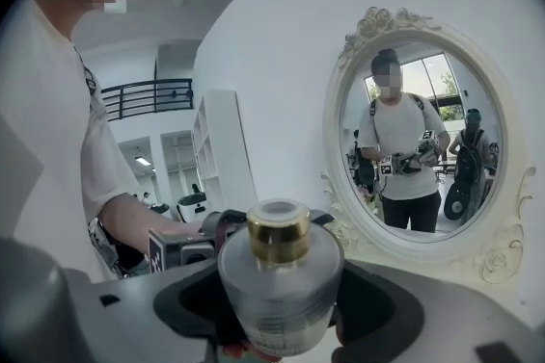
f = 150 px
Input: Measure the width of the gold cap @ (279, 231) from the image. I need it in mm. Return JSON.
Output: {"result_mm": 26}
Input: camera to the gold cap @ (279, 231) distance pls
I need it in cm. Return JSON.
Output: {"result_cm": 5.7}
